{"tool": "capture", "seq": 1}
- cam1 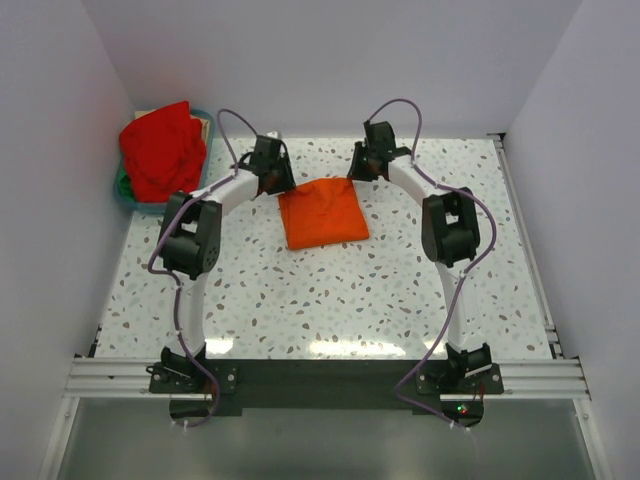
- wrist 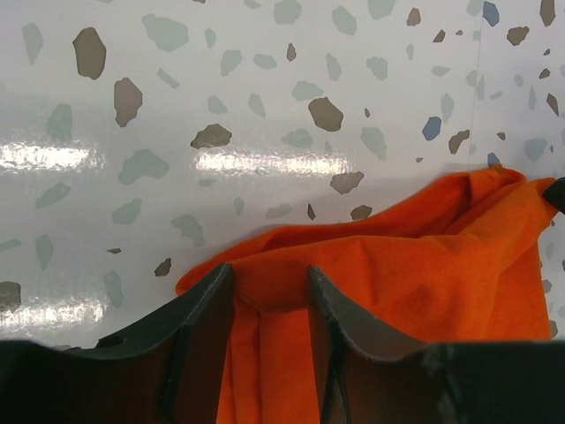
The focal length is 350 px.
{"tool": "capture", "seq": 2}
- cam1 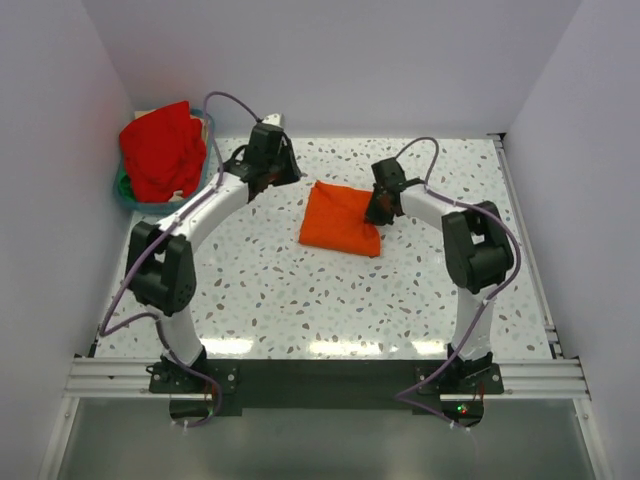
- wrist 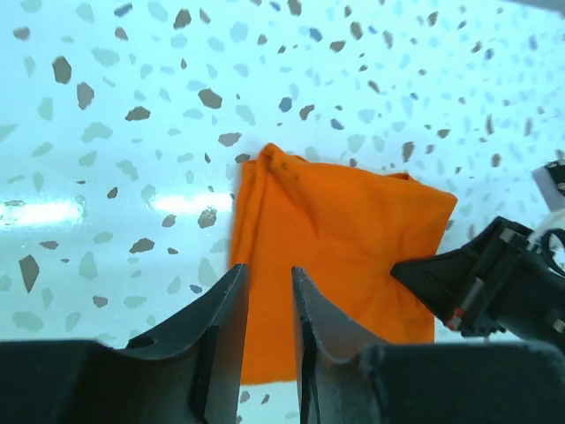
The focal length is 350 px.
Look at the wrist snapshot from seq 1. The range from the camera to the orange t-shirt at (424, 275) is 152 millimetres.
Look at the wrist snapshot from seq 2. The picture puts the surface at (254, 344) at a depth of 300 millimetres.
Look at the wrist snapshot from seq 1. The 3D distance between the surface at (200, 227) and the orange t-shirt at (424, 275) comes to 107 millimetres.
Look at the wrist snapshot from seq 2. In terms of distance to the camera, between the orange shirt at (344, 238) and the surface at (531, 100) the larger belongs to the surface at (531, 100).
